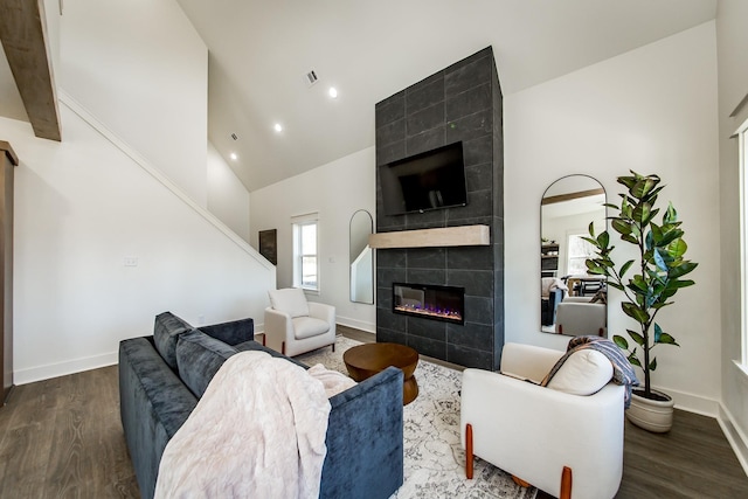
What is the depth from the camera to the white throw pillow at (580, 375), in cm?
135.4
